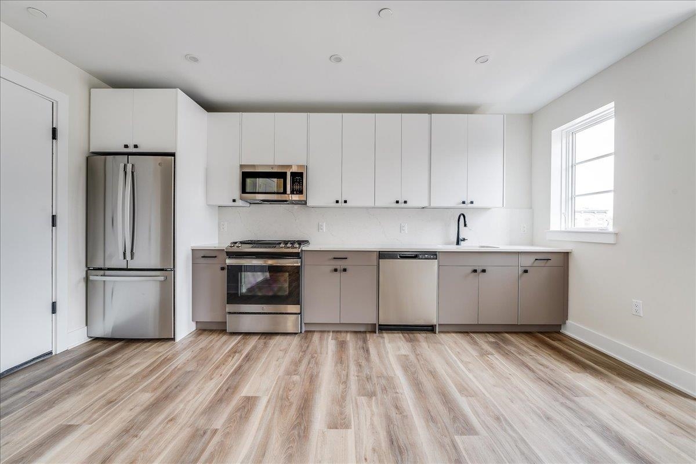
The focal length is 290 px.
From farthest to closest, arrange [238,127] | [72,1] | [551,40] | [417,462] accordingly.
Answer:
[238,127], [551,40], [72,1], [417,462]

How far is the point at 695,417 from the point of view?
5.63 feet

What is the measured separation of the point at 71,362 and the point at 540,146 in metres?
5.17

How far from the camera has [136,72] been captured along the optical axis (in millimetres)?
2736

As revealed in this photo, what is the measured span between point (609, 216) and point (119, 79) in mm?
4884

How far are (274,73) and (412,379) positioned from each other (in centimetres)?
287

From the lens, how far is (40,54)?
2.35 meters

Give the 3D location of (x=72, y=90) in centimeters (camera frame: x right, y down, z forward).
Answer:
(-247, -126, 262)

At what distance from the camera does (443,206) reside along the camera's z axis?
134 inches

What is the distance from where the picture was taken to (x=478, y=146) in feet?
11.0

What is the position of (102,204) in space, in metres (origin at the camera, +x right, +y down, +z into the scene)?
(-2.28, -0.26, 2.72)

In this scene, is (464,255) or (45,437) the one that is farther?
(464,255)

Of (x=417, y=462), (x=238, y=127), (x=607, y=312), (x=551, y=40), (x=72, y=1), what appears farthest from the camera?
(x=238, y=127)

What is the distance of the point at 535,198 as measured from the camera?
364cm

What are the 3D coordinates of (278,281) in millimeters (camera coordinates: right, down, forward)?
(-720, 505, 3018)

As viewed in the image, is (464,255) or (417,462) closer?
(417,462)

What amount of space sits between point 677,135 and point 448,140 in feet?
5.84

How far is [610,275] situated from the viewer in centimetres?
261

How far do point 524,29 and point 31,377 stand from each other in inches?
171

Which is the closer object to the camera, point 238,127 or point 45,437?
point 45,437

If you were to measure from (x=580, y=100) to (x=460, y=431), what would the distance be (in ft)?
10.7

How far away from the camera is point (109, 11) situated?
196 cm

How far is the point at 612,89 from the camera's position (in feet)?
8.49
